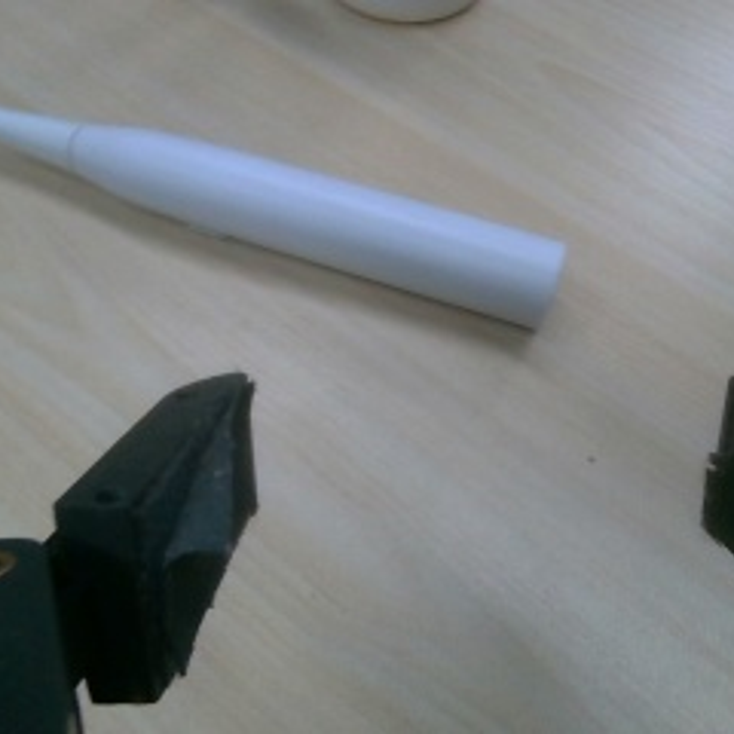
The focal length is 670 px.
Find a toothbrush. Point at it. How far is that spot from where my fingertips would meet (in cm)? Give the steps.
Where the fingertips would meet: pixel (473, 417), depth ≈ 11.2 cm
Toothbrush: pixel (457, 258), depth ≈ 18.0 cm
Forward = object depth - fingertip depth = 18.0 - 11.2 = 6.8 cm
Right of the fingertips ≈ 0.1 cm
Down from the fingertips ≈ -3.8 cm
Total distance = √(forward² + right² + down²) = √(6.8² + 0.1² + (-3.8)²) = 7.8 cm
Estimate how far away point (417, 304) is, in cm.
19.7
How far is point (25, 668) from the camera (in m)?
0.051
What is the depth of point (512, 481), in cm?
17.1
